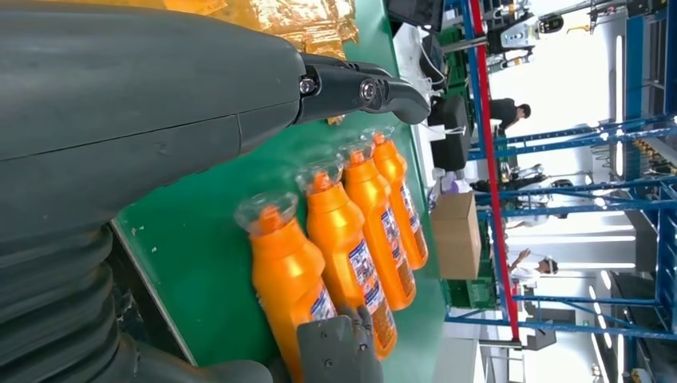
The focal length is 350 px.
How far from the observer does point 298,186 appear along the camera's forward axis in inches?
17.34

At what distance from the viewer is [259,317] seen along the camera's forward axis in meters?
0.349

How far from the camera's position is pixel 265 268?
32.9cm

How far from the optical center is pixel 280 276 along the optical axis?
1.074ft

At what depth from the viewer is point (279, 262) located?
0.328 m
